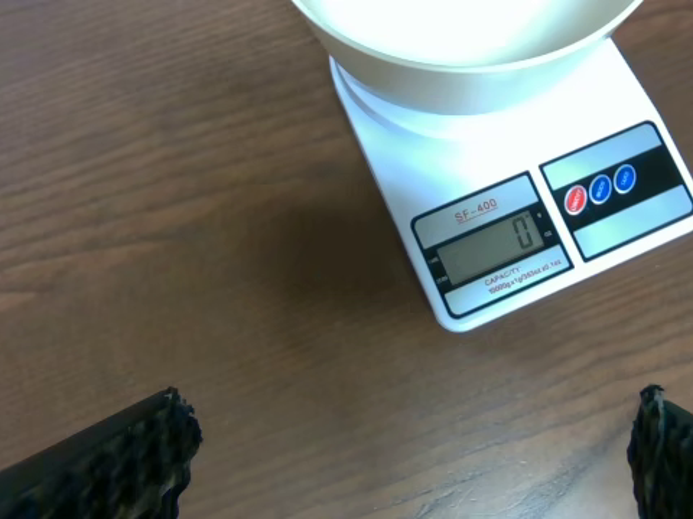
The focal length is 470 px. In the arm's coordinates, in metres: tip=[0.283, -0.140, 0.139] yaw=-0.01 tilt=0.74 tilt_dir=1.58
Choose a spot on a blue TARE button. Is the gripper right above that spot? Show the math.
Blue TARE button: pixel (625, 175)
Spot straight below the gripper: (421, 407)
Gap right in the picture ≈ 0.106 m
Gap up in the picture ≈ 0.116 m
Picture right, in the arm's axes = (cos(yaw), sin(yaw)) = (cos(-0.01), sin(-0.01)) = (1.000, -0.010)
Picture up, in the arm's axes = (-sin(yaw), cos(yaw)) = (0.010, 1.000)
Move = gap right × picture right + gap up × picture up = 0.106 × (1.000, -0.010) + 0.116 × (0.010, 1.000) = (0.107, 0.115) m
Goal = tip + move = (0.283, -0.140) + (0.107, 0.115) = (0.390, -0.025) m
Length of the move = √(0.107² + 0.115²) = 0.157 m
Lined up (within 0.02 m)? 0.157 ≥ 0.02, so no
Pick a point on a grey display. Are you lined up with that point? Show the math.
Grey display: pixel (507, 240)
Spot straight below the gripper: (421, 407)
Gap right in the picture ≈ 0.043 m
Gap up in the picture ≈ 0.081 m
Picture right, in the arm's axes = (cos(yaw), sin(yaw)) = (cos(-0.01), sin(-0.01)) = (1.000, -0.010)
Picture up, in the arm's axes = (-sin(yaw), cos(yaw)) = (0.010, 1.000)
Move = gap right × picture right + gap up × picture up = 0.043 × (1.000, -0.010) + 0.081 × (0.010, 1.000) = (0.044, 0.081) m
Goal = tip + move = (0.283, -0.140) + (0.044, 0.081) = (0.327, -0.059) m
Length of the move = √(0.044² + 0.081²) = 0.092 m
Lined up (within 0.02 m)? 0.092 ≥ 0.02, so no
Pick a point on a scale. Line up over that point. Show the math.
Scale: pixel (536, 189)
Spot straight below the gripper: (421, 407)
Gap right in the picture ≈ 0.059 m
Gap up in the picture ≈ 0.108 m
Picture right, in the arm's axes = (cos(yaw), sin(yaw)) = (cos(-0.01), sin(-0.01)) = (1.000, -0.010)
Picture up, in the arm's axes = (-sin(yaw), cos(yaw)) = (0.010, 1.000)
Move = gap right × picture right + gap up × picture up = 0.059 × (1.000, -0.010) + 0.108 × (0.010, 1.000) = (0.060, 0.107) m
Goal = tip + move = (0.283, -0.140) + (0.060, 0.107) = (0.343, -0.033) m
Length of the move = √(0.060² + 0.107²) = 0.123 m
Lined up to begin with (within 0.02 m)? 0.123 ≥ 0.02, so no
